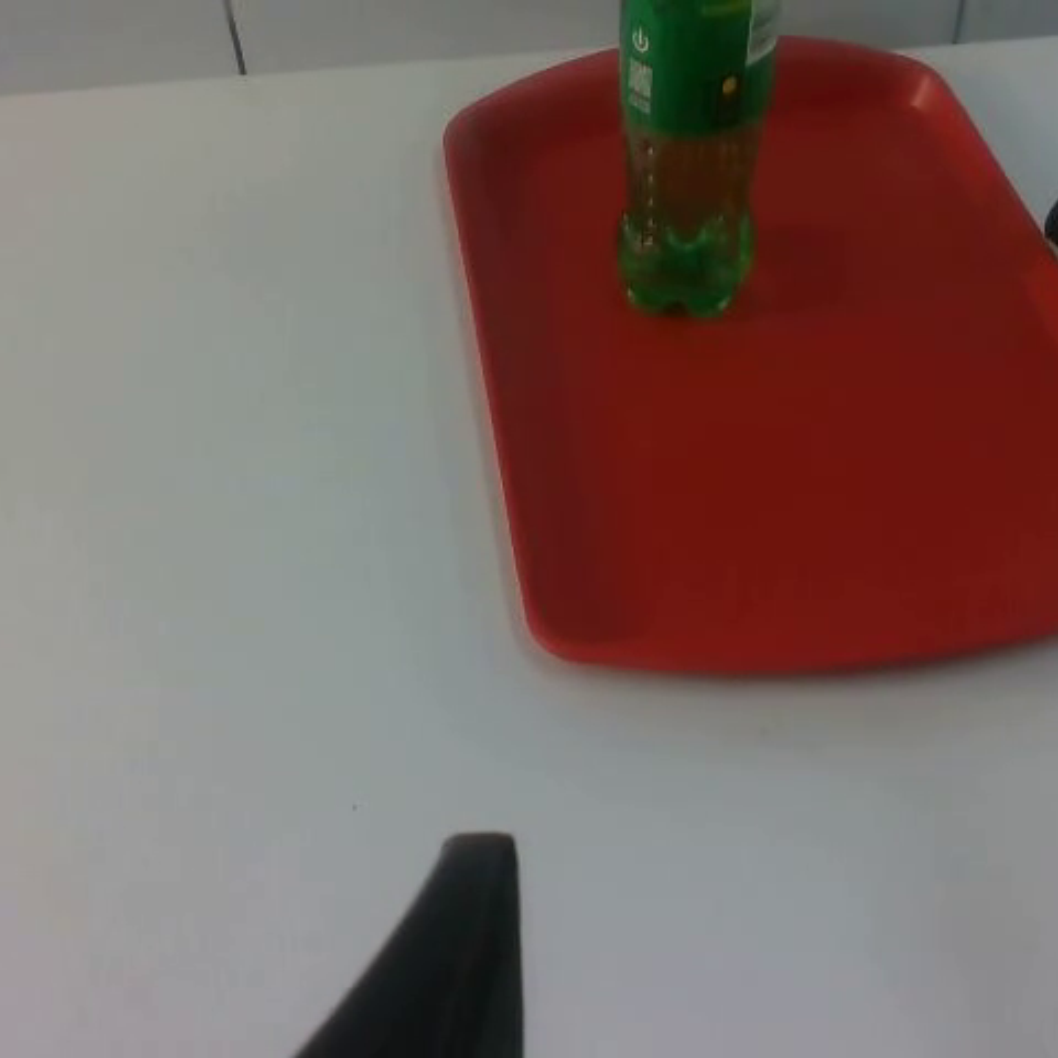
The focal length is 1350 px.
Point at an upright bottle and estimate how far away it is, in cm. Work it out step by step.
Position in the image: (684, 155)
Opposite edges: (627, 158), (754, 158)
Apparent span = 754 - 627 = 127 px
Actual span ~ 5.0 cm
Depth = focal length * actual span / apparent span = 1350 * 5.0 / 127 = 53.1 cm
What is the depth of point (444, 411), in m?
0.559
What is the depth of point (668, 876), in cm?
42.4
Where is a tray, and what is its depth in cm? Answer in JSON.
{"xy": [834, 508], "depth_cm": 51.8}
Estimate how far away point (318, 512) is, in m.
0.524
